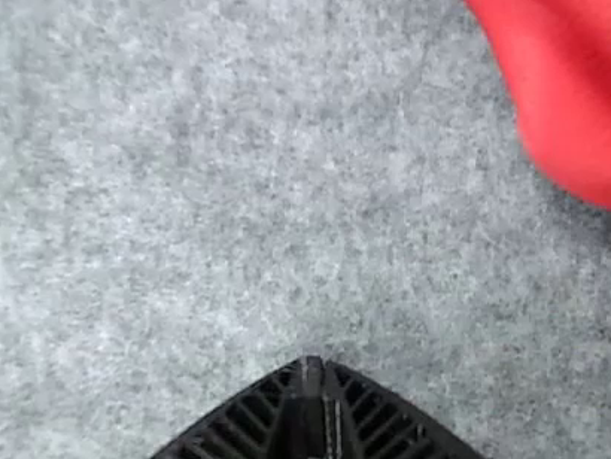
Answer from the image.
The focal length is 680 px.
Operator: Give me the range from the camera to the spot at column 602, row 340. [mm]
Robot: Approximately 121 millimeters.
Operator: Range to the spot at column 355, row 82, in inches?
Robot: Depth: 5.2 inches.
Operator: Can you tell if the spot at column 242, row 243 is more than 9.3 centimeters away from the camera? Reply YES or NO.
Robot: YES
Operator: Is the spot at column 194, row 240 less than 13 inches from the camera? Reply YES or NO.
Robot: YES
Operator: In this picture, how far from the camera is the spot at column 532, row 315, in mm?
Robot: Maybe 123 millimeters.
